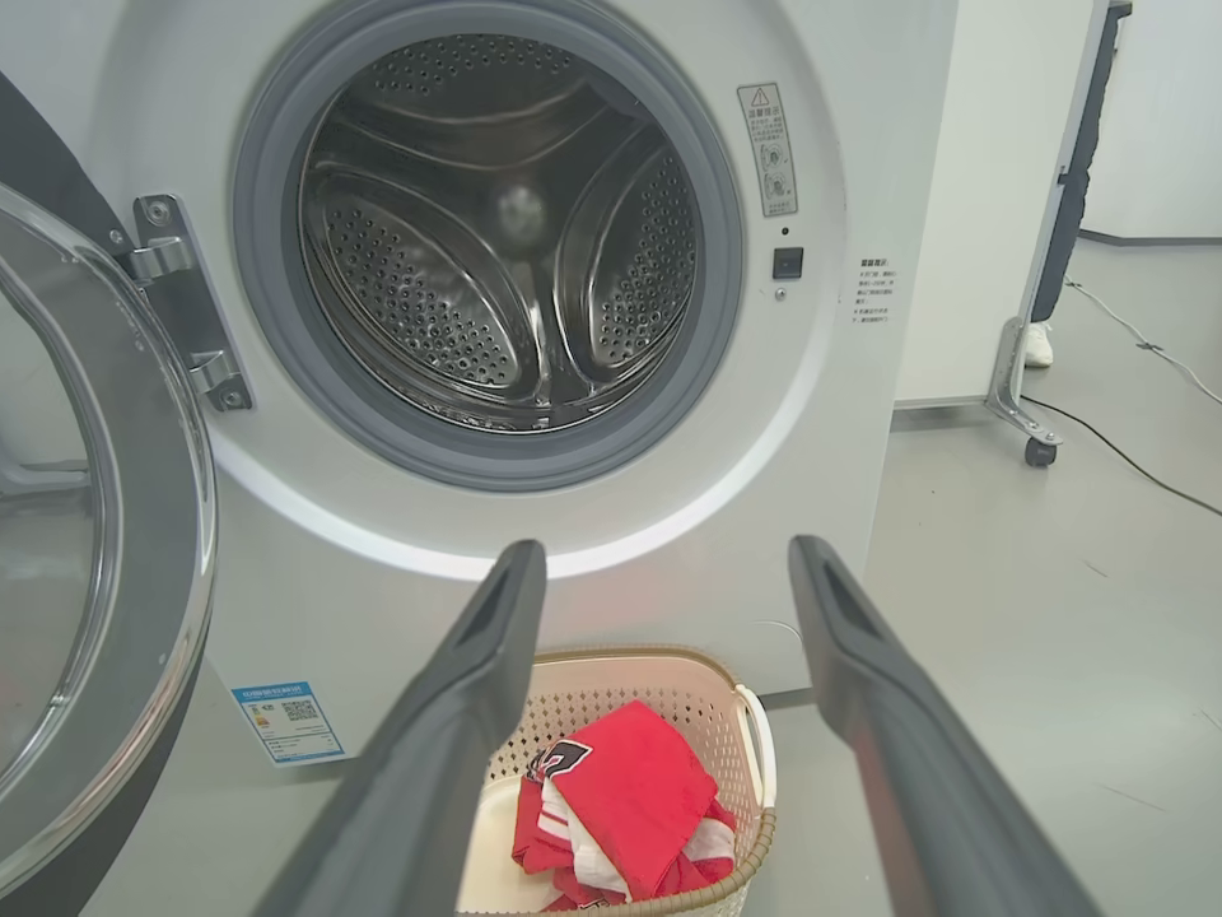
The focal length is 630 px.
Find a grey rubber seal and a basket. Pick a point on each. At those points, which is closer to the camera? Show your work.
Grey rubber seal: pixel (461, 456), depth ≈ 48.6 cm
Basket: pixel (586, 683), depth ≈ 57.2 cm
Compare the depths: 48.6 < 57.2
Closer: grey rubber seal
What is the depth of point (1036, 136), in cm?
102.1
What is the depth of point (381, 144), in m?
0.40
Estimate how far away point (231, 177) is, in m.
0.37
